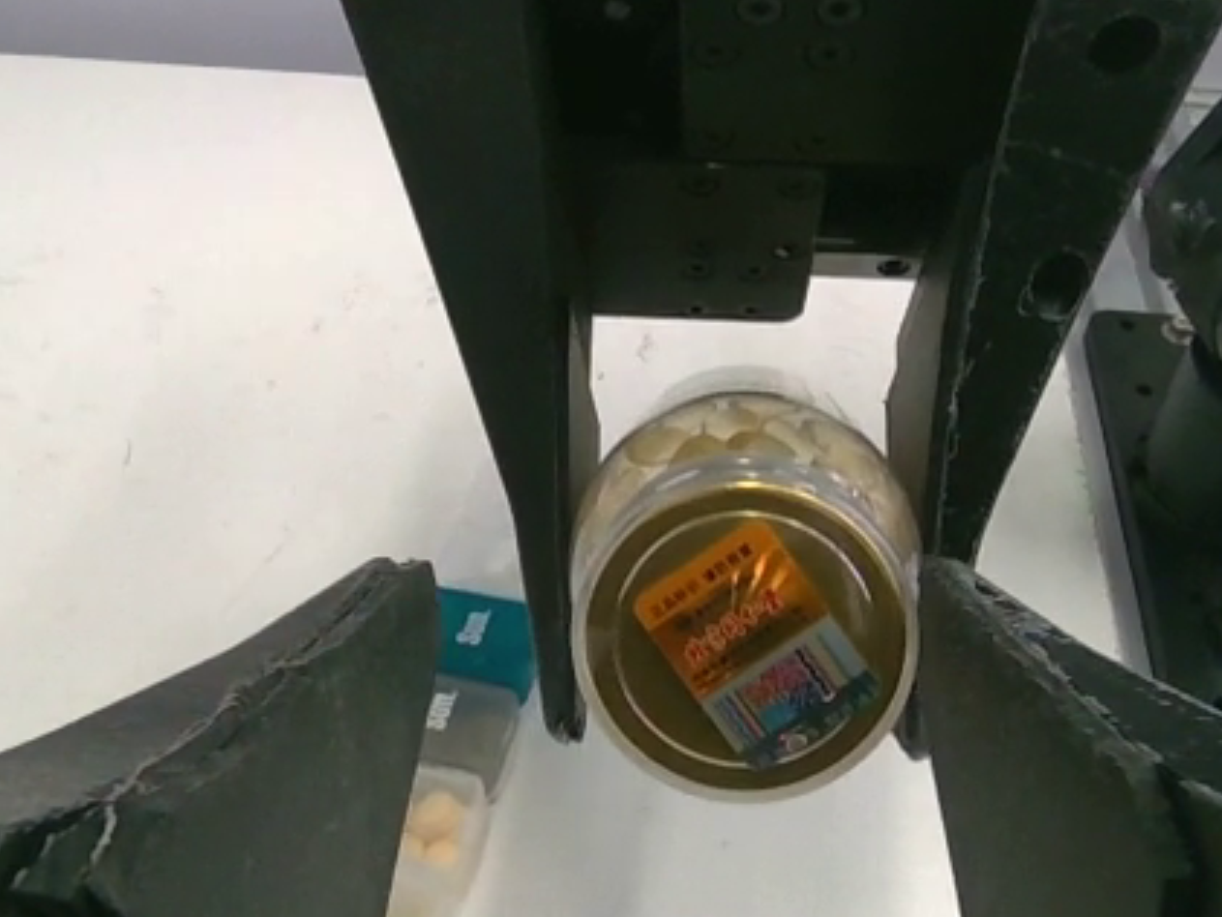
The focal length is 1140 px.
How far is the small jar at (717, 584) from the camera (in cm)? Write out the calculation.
Real size ≈ 4.1 cm
Opposite edges: (573, 584), (915, 584)
Size in the image = 915 − 573 = 342 px
Depth = focal length × real size ÷ size in the image = 1140 × 4.1 ÷ 342 = 13.7 cm
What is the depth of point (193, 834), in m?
0.078
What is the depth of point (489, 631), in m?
0.327
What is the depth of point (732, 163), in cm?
17.1
